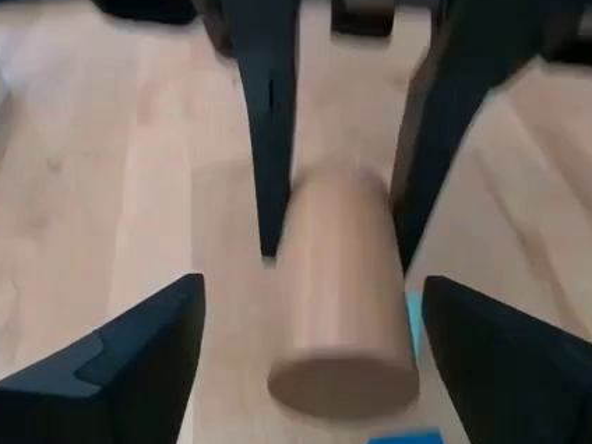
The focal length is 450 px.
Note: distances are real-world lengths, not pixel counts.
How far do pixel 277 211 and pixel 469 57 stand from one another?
0.062 m

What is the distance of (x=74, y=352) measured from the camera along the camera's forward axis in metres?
0.067

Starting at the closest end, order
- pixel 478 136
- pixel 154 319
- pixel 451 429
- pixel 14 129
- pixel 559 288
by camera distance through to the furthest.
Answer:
pixel 154 319
pixel 451 429
pixel 559 288
pixel 478 136
pixel 14 129

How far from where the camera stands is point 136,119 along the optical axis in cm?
34.5

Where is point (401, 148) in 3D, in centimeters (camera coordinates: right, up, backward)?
(3.1, 2.1, -13.4)

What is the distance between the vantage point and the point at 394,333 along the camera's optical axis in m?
0.084

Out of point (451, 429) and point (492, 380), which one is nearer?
point (492, 380)

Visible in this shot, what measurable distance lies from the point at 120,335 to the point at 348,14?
120 mm

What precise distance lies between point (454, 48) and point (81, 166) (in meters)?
0.278

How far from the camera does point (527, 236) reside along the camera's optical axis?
0.873 feet

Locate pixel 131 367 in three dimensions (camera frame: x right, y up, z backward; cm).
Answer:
(-2.4, -2.1, -6.5)

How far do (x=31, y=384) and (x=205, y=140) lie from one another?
0.928 feet

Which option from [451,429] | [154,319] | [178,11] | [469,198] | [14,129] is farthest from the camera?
[14,129]

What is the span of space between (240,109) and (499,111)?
19.0 cm

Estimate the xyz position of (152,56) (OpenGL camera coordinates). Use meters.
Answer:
(-0.128, 0.148, -0.399)

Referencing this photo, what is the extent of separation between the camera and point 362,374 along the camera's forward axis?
8.3 cm

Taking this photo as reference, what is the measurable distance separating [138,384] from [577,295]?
244 millimetres

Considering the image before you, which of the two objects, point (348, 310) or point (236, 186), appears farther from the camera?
point (236, 186)

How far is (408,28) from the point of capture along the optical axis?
1.342 ft

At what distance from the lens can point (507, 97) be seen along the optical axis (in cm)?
34.4

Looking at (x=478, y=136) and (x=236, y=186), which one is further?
(x=478, y=136)

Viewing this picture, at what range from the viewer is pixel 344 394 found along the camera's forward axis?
0.087 metres

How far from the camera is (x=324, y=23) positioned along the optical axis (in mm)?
422
